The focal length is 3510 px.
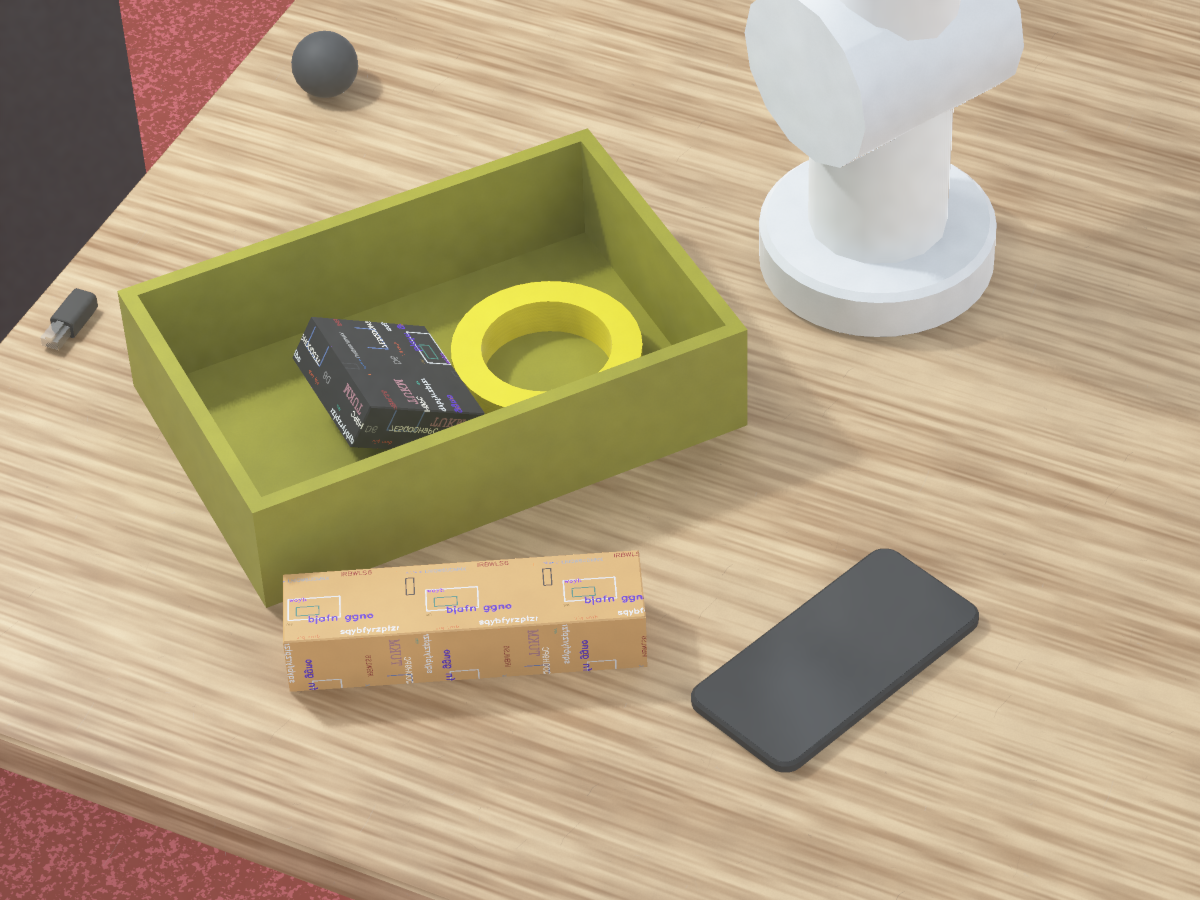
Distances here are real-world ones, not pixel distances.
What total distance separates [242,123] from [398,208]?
0.702ft

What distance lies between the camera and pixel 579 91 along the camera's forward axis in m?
2.235

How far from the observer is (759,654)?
6.172 feet

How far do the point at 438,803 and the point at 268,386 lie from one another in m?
0.331

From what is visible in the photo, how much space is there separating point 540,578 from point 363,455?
174 millimetres

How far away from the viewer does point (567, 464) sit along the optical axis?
6.451ft

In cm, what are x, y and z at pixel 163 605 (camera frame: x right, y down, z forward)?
(-24.0, 8.5, 193.1)

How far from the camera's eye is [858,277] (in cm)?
205.1

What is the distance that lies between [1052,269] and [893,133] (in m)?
0.188

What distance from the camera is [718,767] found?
1.837 metres

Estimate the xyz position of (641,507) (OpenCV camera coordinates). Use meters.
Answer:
(0.023, 0.032, 1.973)

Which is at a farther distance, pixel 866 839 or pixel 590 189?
pixel 590 189

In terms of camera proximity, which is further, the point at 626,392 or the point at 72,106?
the point at 72,106

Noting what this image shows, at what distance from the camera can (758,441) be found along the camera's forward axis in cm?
200.7

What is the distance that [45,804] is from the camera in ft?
9.098

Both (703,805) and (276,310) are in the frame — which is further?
(276,310)

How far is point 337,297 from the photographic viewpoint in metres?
2.073
